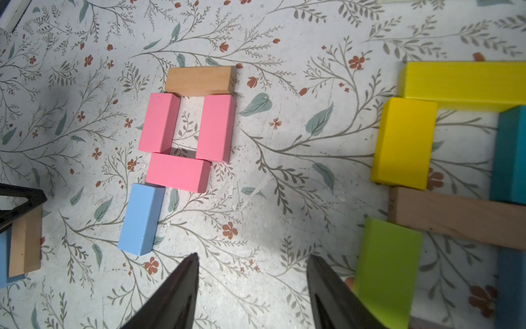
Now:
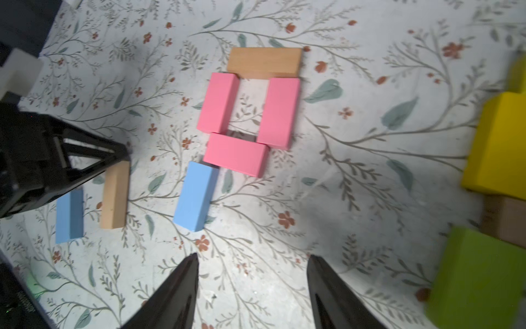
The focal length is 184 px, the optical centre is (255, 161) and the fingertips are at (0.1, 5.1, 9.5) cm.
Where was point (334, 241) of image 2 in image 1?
[273, 245]
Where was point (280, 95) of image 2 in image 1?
[215, 111]
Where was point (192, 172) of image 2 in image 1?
[135, 194]
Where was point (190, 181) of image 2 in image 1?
[133, 203]
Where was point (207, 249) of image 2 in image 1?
[157, 271]
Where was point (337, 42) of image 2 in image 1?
[264, 59]
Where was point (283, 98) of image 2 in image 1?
[218, 113]
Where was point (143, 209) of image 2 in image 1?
[90, 238]
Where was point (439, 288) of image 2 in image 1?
[360, 274]
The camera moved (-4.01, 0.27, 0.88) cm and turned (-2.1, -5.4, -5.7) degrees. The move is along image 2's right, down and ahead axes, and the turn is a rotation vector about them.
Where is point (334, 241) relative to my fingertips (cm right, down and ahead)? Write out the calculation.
In image 1: (273, 245)
Lens distortion: small
Without the rotation = (273, 245) rotated by (2.1, 5.4, 5.7) degrees = (282, 240)
Parallax in x = 282 - 334 = -52 px
Pixels from centre = 282 - 255 = 27 px
Depth = (focal length * move right - pixels from centre * move ahead) / parallax = (184 * (-4.01) - 27 * 0.88) / (-52) = (-737.84 - 23.76) / (-52) = -761.6 / (-52) = 14.6 cm
Right of the camera ~ 6.4 cm
Down from the camera ~ 6.0 cm
Offset = (right, down, depth) - fingertips = (6.4, 6.0, 14.6) - (0.1, 5.1, 9.5) = (6.3, 0.9, 5.1) cm
Would closing now pinch that exact spot? no
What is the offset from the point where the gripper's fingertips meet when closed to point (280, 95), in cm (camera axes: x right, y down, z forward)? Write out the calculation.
In image 1: (215, 111)
Lens distortion: small
Without the rotation = (215, 111) rotated by (2.1, 5.4, 5.7) degrees = (238, 102)
Parallax in x = 238 - 280 = -42 px
Pixels from centre = 238 - 255 = -17 px
Depth = (focal length * move right - pixels from centre * move ahead) / parallax = (184 * (-4.01) - (-17) * 0.88) / (-42) = (-737.84 - (-14.96)) / (-42) = -722.88 / (-42) = 17.2 cm
Right of the camera ~ 2.4 cm
Down from the camera ~ -5.7 cm
Offset = (right, down, depth) - fingertips = (2.4, -5.7, 17.2) - (0.1, 5.1, 9.5) = (2.3, -10.8, 7.7) cm
Would closing now pinch that exact spot? no
